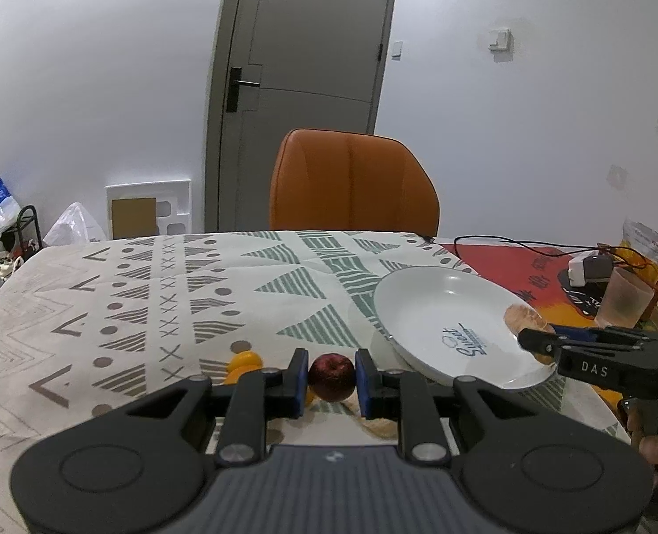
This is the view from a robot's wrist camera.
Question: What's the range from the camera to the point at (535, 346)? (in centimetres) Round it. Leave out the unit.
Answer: 20

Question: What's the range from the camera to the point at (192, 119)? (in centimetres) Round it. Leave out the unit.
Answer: 139

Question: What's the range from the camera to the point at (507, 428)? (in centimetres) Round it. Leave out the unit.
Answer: 6

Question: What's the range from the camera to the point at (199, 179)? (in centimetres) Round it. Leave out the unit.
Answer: 153

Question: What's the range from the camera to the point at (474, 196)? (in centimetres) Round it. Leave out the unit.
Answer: 111

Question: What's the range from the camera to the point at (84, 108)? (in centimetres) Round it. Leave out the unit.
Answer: 113

